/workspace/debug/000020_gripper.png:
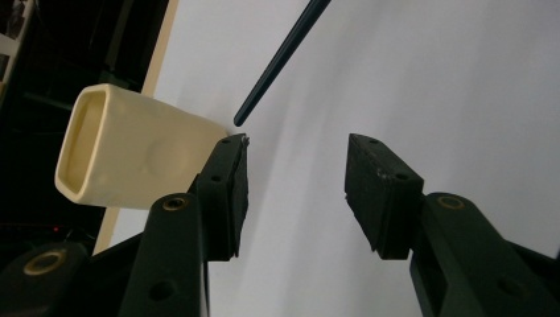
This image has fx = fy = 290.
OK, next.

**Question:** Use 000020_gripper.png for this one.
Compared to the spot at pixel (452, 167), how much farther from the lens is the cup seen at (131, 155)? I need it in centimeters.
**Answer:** The distance from the camera to the cup seen at (131, 155) exceeds that to the spot at pixel (452, 167) by 4.3 cm.

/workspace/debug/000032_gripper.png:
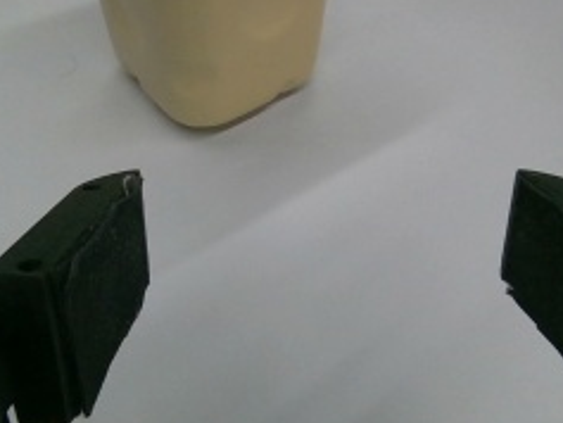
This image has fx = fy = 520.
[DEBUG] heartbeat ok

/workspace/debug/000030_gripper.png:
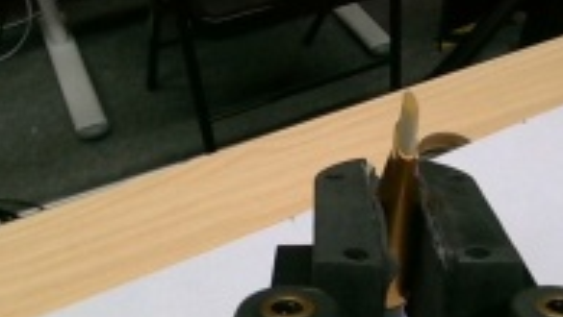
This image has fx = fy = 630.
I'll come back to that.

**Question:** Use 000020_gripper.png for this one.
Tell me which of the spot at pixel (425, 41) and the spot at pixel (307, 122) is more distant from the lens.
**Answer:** Of the pair the spot at pixel (425, 41) and the spot at pixel (307, 122), the one farther out is the spot at pixel (307, 122).

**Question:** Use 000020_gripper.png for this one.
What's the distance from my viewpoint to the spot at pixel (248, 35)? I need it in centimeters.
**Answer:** The distance from the camera to the spot at pixel (248, 35) is 28.9 cm.

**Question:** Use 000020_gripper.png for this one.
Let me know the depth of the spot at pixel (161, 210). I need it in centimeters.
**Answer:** The camera sees the spot at pixel (161, 210) at a depth of 7.2 cm.

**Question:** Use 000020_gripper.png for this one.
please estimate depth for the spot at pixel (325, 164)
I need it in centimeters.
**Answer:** The spot at pixel (325, 164) has a depth from the camera of 20.1 cm.

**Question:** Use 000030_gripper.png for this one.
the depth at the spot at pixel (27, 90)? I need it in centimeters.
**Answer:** The spot at pixel (27, 90) sits 158.5 cm from the camera.

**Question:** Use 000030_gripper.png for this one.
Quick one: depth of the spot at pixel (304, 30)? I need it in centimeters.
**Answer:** Seen from the camera, the spot at pixel (304, 30) lies at a depth of 171.2 cm.

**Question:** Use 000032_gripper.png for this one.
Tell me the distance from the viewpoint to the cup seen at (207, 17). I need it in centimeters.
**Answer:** Measured from the camera, the cup seen at (207, 17) is 19.0 cm away.

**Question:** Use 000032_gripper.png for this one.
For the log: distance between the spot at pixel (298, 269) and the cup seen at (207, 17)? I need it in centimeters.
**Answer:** The estimated distance from the cup seen at (207, 17) to the spot at pixel (298, 269) is 10.2 cm.

